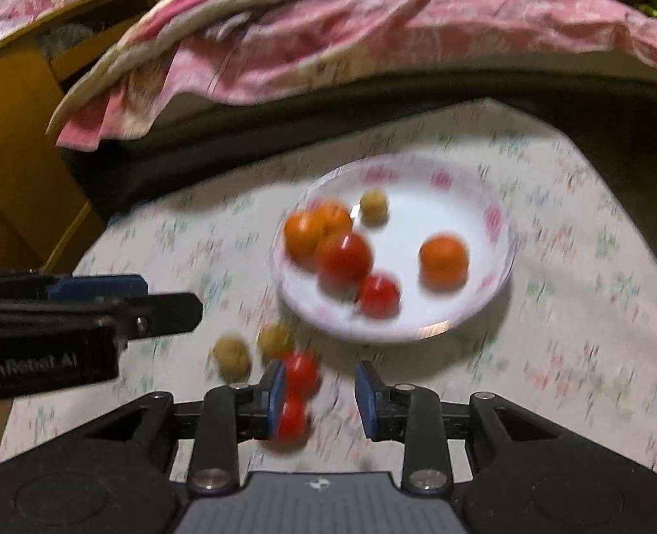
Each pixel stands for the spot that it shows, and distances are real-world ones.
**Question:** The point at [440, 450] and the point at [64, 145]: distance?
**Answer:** 514mm.

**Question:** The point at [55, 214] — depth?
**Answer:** 714mm.

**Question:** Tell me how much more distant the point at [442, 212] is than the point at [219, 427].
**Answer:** 227mm.

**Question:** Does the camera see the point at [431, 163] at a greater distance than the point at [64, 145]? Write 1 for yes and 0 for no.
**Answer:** 0

